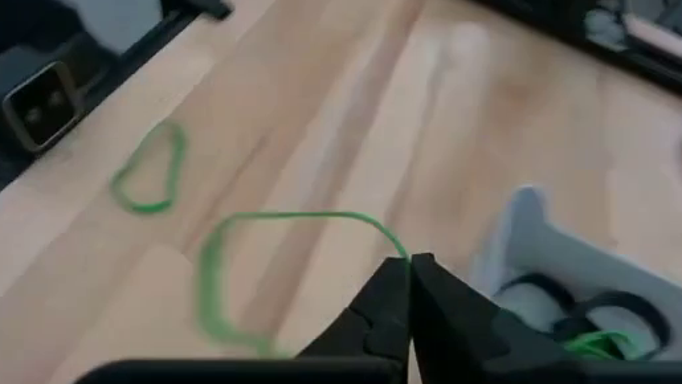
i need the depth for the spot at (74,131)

~0.296 meters

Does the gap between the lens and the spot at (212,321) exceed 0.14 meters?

yes

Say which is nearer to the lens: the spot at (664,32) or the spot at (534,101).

the spot at (534,101)

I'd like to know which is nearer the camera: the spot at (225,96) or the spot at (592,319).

the spot at (592,319)

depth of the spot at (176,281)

~0.256 meters

